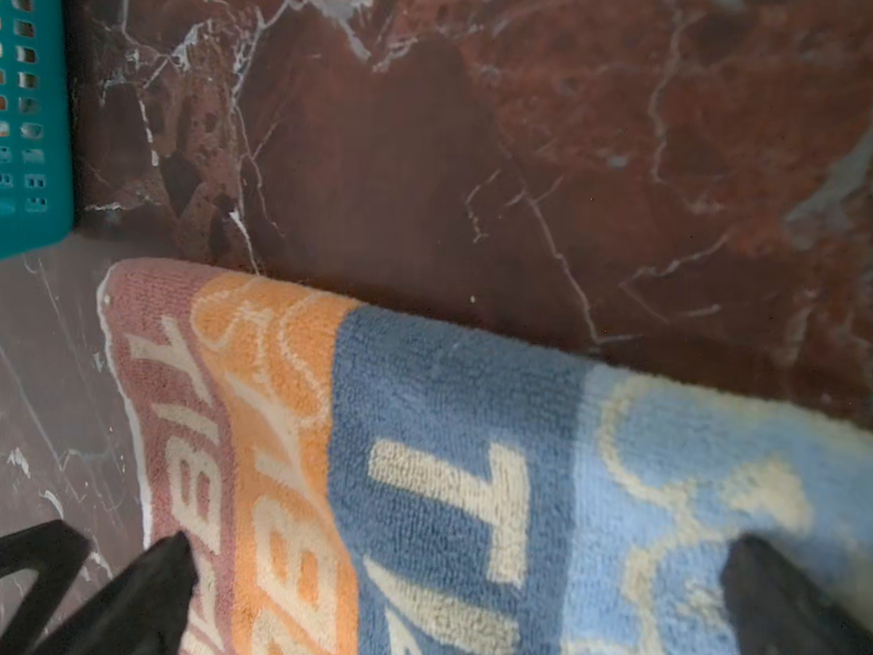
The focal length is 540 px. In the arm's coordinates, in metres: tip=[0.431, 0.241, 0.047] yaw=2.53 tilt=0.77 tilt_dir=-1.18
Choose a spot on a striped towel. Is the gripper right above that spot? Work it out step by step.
Striped towel: at (464, 508)
Spot straight below the gripper: (516, 505)
Error right in the picture ≈ -0.014 m
Error up in the picture ≈ -0.005 m
Picture right, in the arm's axes = (cos(yaw), sin(yaw)) = (cos(2.53), sin(2.53)) = (-0.819, 0.574)
Picture up, in the arm's axes = (-sin(yaw), cos(yaw)) = (-0.574, -0.819)
Move = error right × picture right + error up × picture up = -0.014 × (-0.819, 0.574) + (-0.005) × (-0.574, -0.819) = (0.014, -0.004) m
Goal = tip + move = (0.431, 0.241) + (0.014, -0.004) = (0.445, 0.237) m
Length of the move = √(0.014² + (-0.004)²) = 0.015 m
Lined up (within 0.02 m)? 0.015 < 0.02, so yes
